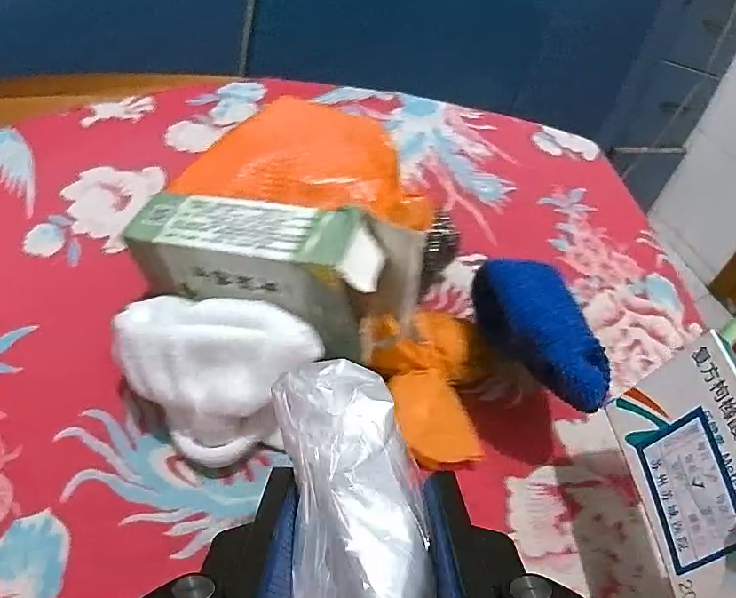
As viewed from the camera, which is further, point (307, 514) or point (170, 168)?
point (170, 168)

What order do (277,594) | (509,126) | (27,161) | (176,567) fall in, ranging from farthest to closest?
(509,126)
(27,161)
(176,567)
(277,594)

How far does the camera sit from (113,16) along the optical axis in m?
0.46

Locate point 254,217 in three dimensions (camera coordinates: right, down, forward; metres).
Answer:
(-0.036, -0.027, 0.173)

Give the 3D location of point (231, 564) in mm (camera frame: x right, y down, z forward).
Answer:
(-23, 45, 83)

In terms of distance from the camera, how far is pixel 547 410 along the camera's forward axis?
0.754 ft

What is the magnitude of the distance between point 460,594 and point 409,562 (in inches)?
0.75

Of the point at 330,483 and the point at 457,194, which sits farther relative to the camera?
the point at 457,194

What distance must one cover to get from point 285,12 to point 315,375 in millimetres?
565

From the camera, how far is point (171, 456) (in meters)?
0.18

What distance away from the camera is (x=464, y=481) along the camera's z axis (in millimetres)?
199

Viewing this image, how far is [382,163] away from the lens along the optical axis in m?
0.24

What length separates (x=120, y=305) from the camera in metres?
0.22

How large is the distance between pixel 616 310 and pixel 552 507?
0.14 metres

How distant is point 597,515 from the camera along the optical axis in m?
0.20

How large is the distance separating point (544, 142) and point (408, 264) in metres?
0.30

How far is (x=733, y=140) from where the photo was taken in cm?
117.8
